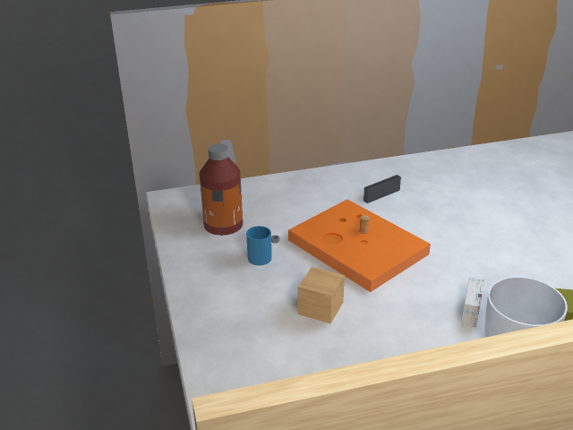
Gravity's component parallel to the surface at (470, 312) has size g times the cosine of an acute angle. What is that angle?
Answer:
0 deg.
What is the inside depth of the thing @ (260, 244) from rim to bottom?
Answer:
44 mm.
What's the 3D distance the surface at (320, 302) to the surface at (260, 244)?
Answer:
151 mm.
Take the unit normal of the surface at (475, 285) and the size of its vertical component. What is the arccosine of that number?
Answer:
0 deg.
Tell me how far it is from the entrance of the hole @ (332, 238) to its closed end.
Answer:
3 mm.
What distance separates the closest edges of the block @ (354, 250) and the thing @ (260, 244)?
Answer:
45 mm.
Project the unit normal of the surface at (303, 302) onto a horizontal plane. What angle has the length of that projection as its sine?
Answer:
90 deg.
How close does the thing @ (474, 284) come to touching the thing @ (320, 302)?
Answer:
162 mm.
